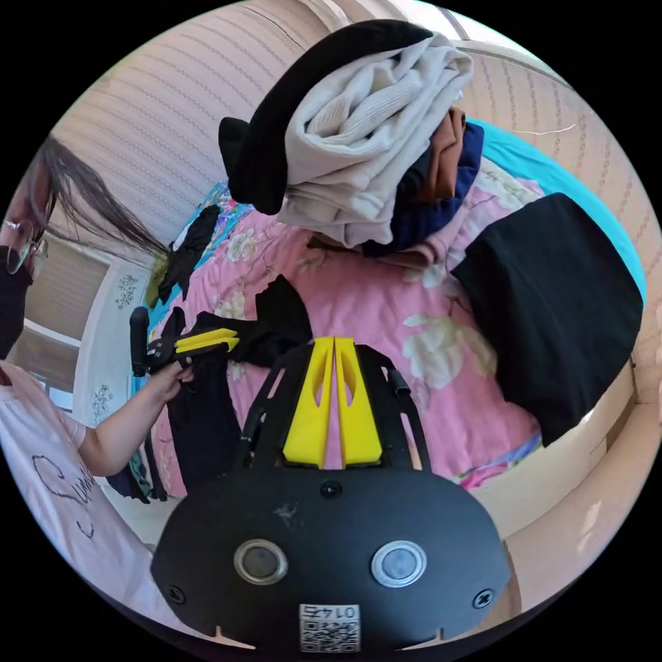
Along the camera's viewing axis, point (318, 311) is 0.339 m out.
The estimated distance from point (229, 462) to point (418, 374) is 0.434 m.
Point (196, 259) sits 0.722 m from the camera.
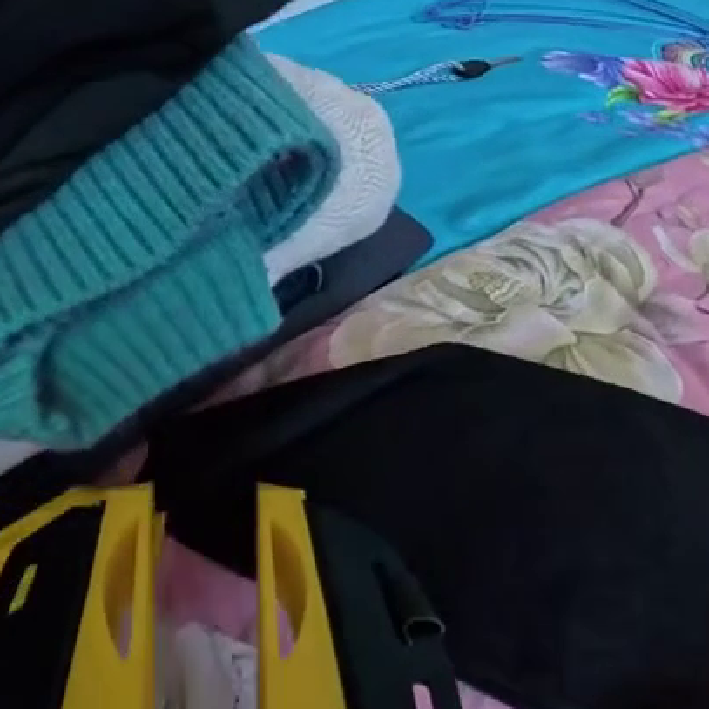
Along the camera's viewing axis, point (546, 561) is 0.146 m out.
The estimated distance from point (598, 587) to point (565, 481) is 0.037 m.
Point (598, 587) sits 0.138 m from the camera.
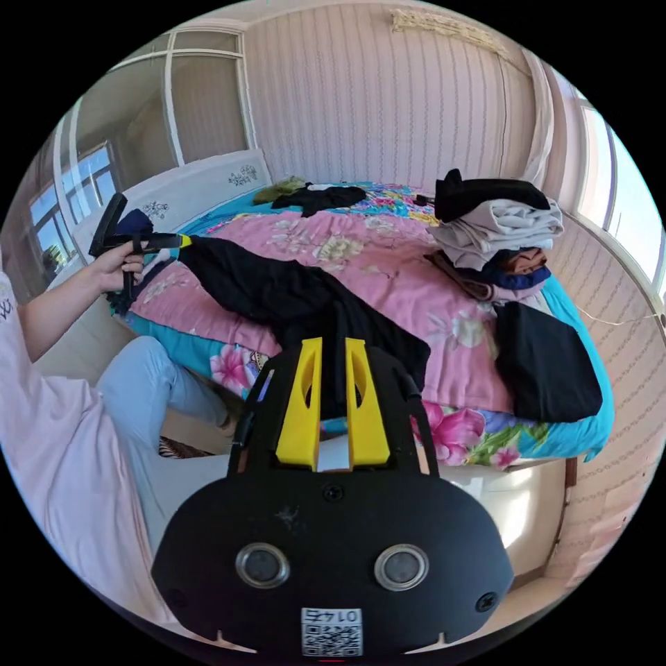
Along the camera's viewing axis, point (445, 250) is 0.475 m out.
The estimated distance from point (386, 304) to point (454, 351) is 0.180 m.
Point (419, 274) sits 0.507 m from the camera.
